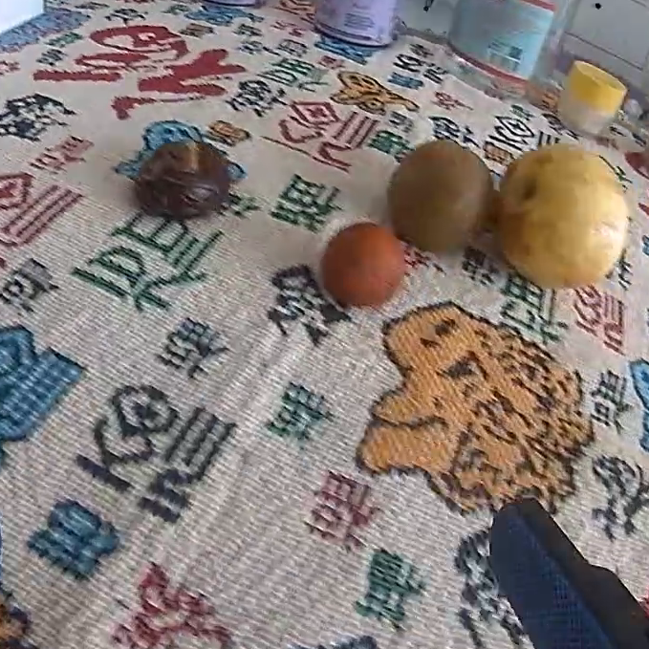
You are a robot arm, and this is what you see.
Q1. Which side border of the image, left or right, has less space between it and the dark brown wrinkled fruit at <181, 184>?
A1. left

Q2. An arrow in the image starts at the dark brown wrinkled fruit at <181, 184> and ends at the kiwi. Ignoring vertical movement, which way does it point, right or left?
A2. right

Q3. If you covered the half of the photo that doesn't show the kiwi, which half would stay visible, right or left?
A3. right

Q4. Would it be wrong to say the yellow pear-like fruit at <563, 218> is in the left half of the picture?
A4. yes

